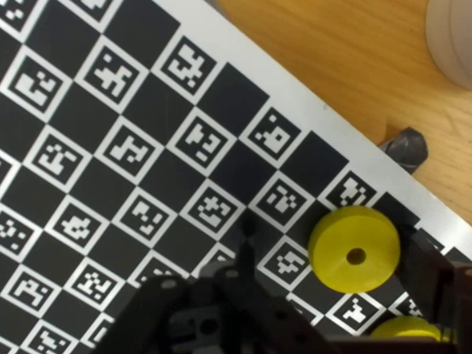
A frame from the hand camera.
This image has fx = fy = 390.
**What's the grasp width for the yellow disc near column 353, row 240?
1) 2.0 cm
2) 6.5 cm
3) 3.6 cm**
3

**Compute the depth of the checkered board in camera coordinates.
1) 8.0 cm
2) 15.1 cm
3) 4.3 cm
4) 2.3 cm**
2

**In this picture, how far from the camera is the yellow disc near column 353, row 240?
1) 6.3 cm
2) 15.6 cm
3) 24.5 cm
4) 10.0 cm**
2

